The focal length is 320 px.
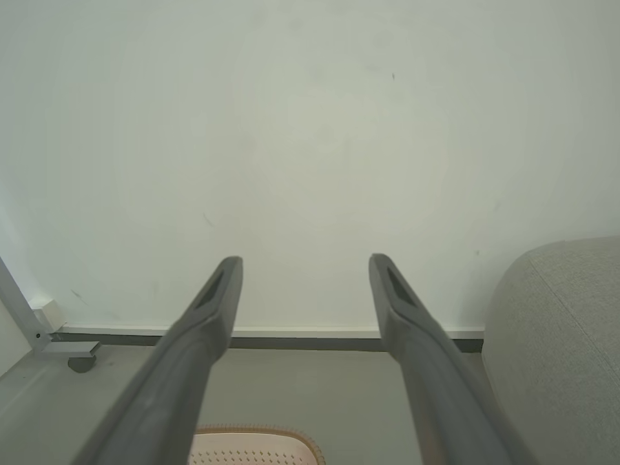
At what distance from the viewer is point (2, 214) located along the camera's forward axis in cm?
75.7

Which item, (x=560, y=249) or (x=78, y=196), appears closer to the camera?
(x=560, y=249)

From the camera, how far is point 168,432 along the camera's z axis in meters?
0.058

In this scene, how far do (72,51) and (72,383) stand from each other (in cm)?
74.6

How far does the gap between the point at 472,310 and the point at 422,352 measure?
65.8cm

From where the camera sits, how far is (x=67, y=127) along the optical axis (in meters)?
0.645

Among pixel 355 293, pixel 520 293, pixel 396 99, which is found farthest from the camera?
pixel 355 293

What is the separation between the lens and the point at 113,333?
83.6cm

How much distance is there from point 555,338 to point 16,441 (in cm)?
101.1

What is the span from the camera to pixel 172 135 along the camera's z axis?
0.613 m

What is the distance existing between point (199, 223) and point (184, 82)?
0.264m

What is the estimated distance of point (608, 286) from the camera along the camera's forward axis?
0.335m

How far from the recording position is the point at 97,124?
63.2 cm

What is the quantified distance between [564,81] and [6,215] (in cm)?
115.7

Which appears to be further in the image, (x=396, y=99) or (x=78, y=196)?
(x=78, y=196)

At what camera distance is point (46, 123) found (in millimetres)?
649

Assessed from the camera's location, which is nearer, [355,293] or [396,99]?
[396,99]

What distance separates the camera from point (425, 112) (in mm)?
517

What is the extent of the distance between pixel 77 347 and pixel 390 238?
805mm

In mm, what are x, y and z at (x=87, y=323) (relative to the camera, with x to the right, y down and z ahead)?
(-613, 249, 856)

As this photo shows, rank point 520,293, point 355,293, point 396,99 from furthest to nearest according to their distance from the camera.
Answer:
1. point 355,293
2. point 396,99
3. point 520,293

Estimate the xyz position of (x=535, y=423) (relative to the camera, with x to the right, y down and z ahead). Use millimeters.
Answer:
(254, 215, 328)

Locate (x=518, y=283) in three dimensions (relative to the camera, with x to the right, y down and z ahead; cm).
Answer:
(29.6, 7.2, 43.5)
